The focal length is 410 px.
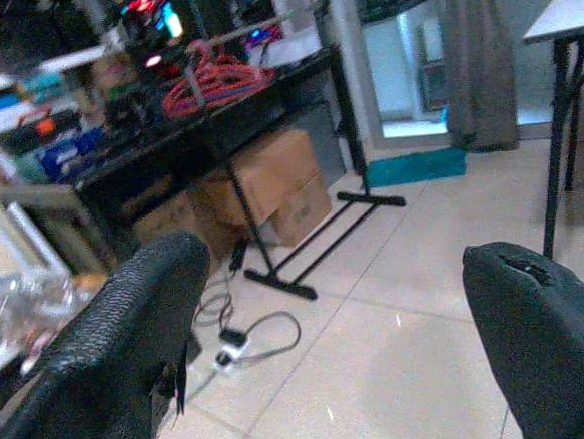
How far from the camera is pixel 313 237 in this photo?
1.71 m

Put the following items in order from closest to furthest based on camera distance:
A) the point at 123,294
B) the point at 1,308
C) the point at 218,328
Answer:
the point at 123,294 → the point at 1,308 → the point at 218,328

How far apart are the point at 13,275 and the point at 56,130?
478mm

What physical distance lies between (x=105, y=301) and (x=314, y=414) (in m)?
1.08

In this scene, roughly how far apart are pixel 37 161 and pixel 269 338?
90.6cm

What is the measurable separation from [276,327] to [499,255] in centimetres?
129.6

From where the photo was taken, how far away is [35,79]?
1399 millimetres

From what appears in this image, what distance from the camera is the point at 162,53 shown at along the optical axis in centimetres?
138.5

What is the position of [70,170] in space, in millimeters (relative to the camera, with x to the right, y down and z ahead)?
(-656, -144, 1229)

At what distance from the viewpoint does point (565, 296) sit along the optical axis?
68mm

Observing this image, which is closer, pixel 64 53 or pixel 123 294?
pixel 123 294

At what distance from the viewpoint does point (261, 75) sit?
1210 mm

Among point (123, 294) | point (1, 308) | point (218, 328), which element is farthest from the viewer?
point (218, 328)

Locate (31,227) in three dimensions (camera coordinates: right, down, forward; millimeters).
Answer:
(-809, 24, 1287)

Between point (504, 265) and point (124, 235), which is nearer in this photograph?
point (504, 265)

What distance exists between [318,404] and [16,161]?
1197mm

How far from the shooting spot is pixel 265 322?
4.490 feet

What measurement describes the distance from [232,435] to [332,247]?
77.2 centimetres

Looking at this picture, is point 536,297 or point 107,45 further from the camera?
point 107,45

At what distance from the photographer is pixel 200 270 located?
0.329 ft

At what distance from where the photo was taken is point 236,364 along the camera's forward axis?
1.24m

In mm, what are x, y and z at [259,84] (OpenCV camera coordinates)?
(-93, -398, 1217)

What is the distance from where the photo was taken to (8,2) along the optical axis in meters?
1.22
